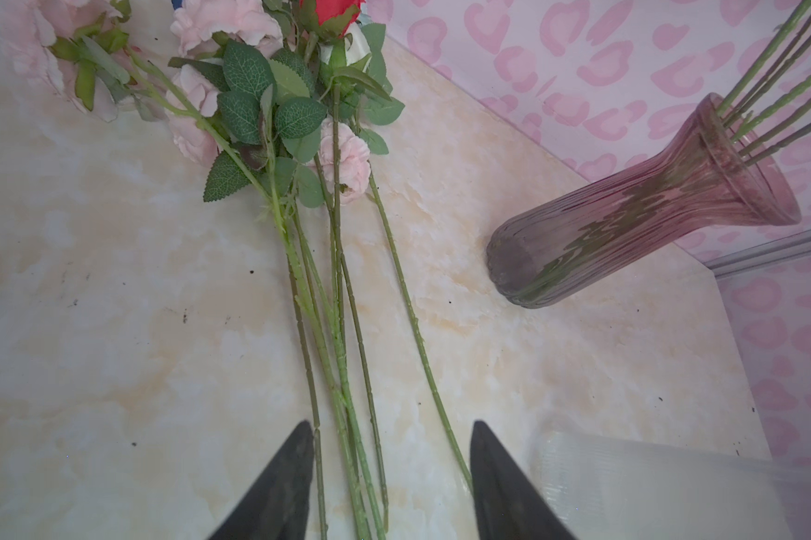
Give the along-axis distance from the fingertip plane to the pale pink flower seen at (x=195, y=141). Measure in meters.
0.188 meters forward.
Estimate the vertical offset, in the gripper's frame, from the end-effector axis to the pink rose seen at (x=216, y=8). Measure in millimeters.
In the gripper's frame, the vertical correction needed to align with the pink rose seen at (x=216, y=8) is 135 millimeters up.
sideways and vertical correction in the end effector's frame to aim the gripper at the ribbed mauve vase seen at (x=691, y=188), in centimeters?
To center the ribbed mauve vase seen at (x=691, y=188) on the tool axis, the gripper moves 21.1 centimeters to the right and 3.3 centimeters up.
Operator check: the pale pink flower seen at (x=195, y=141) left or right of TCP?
Easy: left.
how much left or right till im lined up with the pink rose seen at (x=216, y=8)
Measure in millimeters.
Something like 112 millimeters to the left.
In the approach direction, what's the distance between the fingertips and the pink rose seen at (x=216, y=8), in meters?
Approximately 0.198 meters.
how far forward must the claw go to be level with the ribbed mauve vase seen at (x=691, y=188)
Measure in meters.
Roughly 0.150 meters ahead of the tips.
